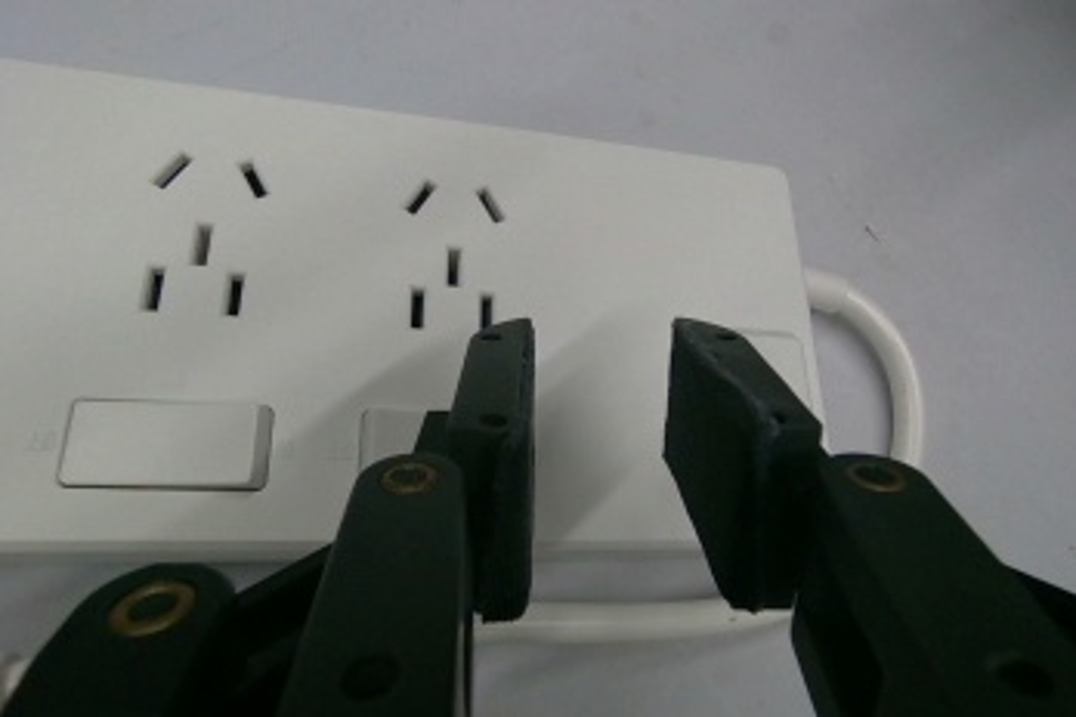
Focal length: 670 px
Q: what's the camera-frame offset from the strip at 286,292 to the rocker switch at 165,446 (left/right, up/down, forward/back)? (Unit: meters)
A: Left: 0.014 m; down: 0.026 m; back: 0.012 m
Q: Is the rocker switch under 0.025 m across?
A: Yes
